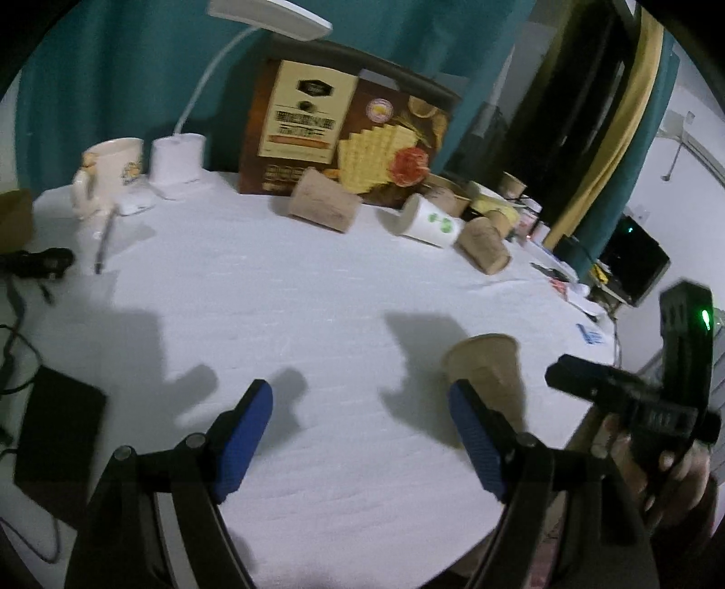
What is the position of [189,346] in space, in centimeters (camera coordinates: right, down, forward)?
(-13.3, 2.9, 18.8)

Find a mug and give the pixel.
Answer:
[111,174]

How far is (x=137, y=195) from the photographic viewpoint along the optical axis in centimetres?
26.3

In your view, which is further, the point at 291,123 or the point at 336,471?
the point at 291,123

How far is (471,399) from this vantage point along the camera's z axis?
3.85 inches

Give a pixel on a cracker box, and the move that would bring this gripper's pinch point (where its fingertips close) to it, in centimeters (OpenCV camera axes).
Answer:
[344,136], offset (-2.3, -29.9, 23.6)

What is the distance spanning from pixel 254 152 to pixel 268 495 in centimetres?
40.7

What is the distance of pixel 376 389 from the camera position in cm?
22.3

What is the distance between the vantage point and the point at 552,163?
0.888m

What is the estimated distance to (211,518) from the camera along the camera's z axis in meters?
0.044

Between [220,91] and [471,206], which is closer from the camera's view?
[220,91]

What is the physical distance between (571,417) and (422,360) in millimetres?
242

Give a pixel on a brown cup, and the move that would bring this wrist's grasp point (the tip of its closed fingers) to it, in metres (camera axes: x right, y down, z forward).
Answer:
[324,206], offset (-0.045, -0.167, 0.210)

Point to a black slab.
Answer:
(59, 430)

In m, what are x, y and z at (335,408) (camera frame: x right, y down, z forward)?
(-0.018, 0.075, 0.199)

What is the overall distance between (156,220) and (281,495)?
13.18 inches

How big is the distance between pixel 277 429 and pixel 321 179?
0.301m

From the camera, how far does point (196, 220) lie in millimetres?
295

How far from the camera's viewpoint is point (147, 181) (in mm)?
304

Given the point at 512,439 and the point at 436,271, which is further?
the point at 436,271

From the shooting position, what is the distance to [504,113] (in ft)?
3.287
